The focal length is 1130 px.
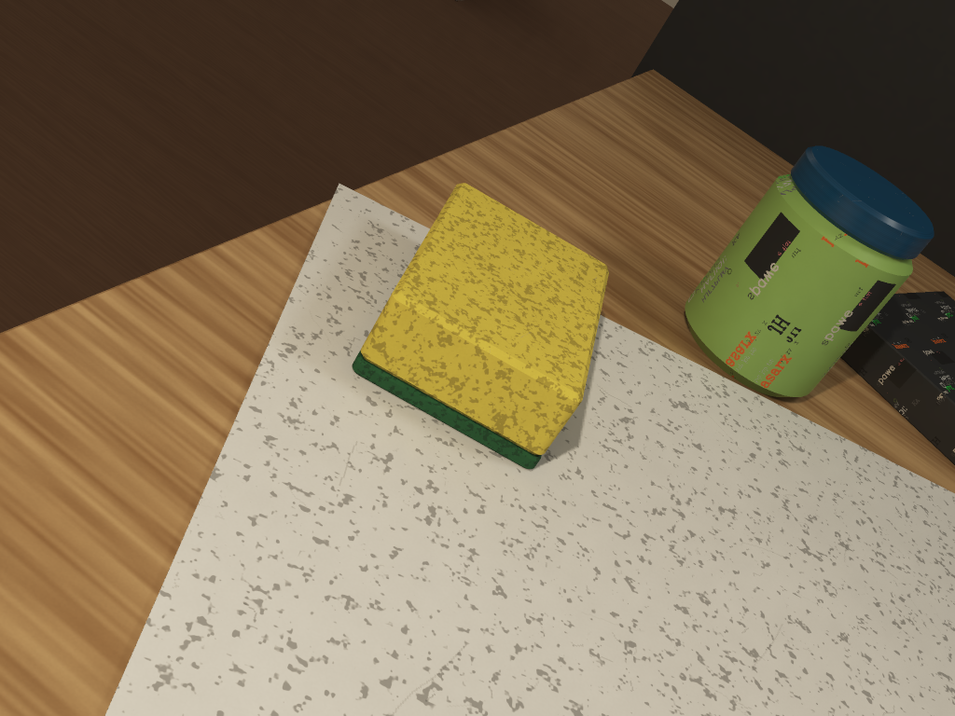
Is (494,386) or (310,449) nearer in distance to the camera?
(310,449)

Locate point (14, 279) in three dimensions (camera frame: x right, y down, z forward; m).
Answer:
(-0.581, -0.099, 1.418)

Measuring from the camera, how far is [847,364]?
60.4cm

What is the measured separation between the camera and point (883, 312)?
0.623 m

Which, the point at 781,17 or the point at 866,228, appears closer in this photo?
the point at 866,228

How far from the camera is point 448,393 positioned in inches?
14.63

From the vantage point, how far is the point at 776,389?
0.516 meters

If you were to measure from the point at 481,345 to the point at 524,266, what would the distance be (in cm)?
6.6

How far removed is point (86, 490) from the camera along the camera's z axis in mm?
285

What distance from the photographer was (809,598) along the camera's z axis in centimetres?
40.5

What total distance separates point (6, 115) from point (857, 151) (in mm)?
1319

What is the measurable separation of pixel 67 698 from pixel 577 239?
0.371m

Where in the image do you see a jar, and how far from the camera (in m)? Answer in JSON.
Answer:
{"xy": [806, 273], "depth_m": 0.486}

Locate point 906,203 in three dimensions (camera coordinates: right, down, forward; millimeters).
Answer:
(192, -69, 507)

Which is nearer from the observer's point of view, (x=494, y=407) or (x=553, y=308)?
(x=494, y=407)

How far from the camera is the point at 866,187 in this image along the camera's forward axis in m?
0.494

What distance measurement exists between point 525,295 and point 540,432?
55 mm

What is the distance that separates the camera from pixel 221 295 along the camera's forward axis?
0.377m
